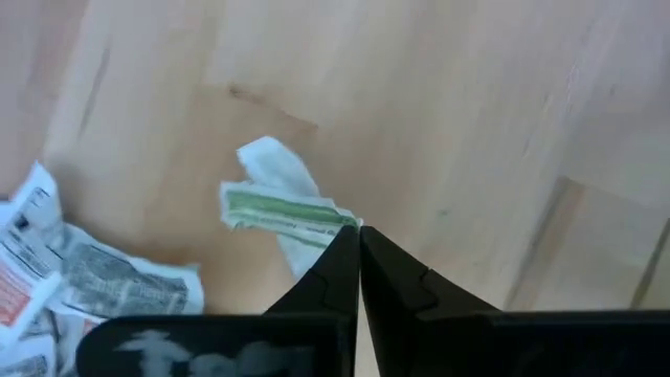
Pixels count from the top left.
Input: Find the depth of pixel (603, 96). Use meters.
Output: About 0.119 m from the camera.
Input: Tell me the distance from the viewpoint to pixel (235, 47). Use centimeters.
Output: 11.8 cm or so.
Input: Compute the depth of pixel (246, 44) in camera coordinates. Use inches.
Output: Somewhere near 4.6 in.
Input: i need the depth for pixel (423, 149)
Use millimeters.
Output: It's roughly 121 mm from the lens.
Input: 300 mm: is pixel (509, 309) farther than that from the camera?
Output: no
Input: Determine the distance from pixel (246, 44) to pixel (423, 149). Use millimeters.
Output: Best guess: 71 mm.
